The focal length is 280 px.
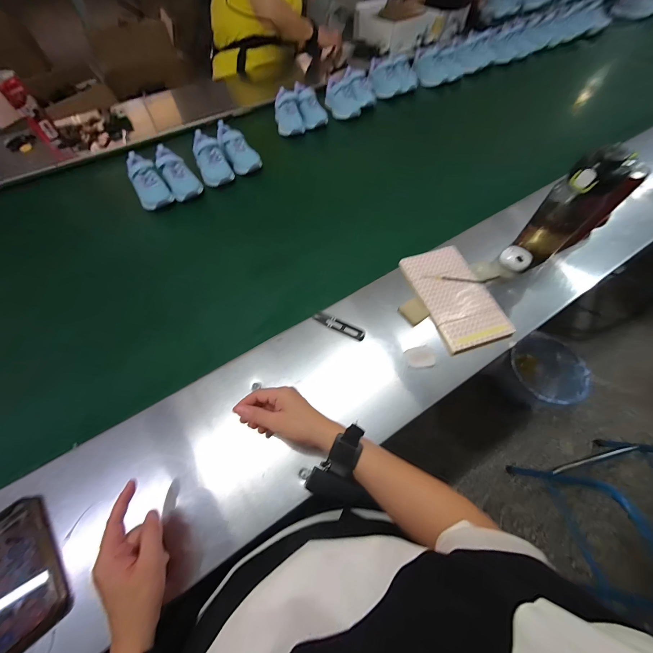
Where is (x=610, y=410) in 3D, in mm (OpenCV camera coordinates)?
(1132, 334, 1117)

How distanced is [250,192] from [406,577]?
83.1 cm

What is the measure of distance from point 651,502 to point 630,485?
0.062 meters

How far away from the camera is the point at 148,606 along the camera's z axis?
28.9 centimetres

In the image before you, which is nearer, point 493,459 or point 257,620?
point 257,620

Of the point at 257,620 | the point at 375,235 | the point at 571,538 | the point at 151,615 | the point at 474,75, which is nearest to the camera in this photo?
the point at 257,620

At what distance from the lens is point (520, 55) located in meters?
1.077

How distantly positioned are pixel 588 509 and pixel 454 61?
1635 millimetres

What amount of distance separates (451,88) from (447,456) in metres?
1.355

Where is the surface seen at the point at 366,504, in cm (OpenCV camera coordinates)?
(5.8, 25.5, 40.3)

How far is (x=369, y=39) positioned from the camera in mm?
1118

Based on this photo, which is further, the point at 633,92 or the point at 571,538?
the point at 633,92

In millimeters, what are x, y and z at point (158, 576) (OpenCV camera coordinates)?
(-182, 271, 303)

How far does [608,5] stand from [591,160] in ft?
5.457

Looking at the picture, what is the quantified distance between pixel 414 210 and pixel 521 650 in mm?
868

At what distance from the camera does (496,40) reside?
3.446 ft

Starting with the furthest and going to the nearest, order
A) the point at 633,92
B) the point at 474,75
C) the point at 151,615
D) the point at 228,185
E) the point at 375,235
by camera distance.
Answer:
the point at 633,92, the point at 474,75, the point at 375,235, the point at 228,185, the point at 151,615

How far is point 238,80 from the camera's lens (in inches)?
42.48

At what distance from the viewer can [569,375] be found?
96.8 cm

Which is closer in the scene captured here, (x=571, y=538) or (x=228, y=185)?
(x=228, y=185)

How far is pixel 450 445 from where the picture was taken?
1068 millimetres

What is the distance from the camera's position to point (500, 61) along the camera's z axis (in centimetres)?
105.9

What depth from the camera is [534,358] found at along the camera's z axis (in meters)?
1.046
